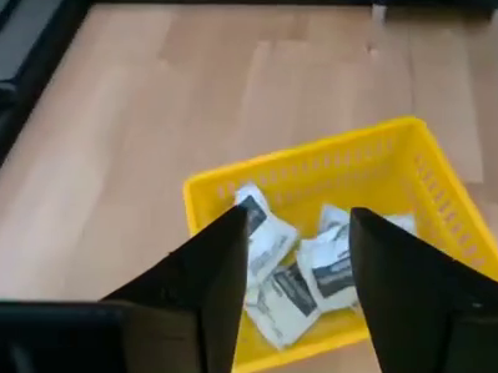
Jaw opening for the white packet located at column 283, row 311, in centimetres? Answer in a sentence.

The span of the white packet located at column 283, row 311 from edge to edge is 4.0 centimetres.

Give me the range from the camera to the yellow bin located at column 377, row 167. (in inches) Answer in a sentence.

Looking through the camera, the yellow bin located at column 377, row 167 is about 10.7 inches away.

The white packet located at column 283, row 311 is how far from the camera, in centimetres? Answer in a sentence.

The white packet located at column 283, row 311 is at a depth of 24.6 centimetres.

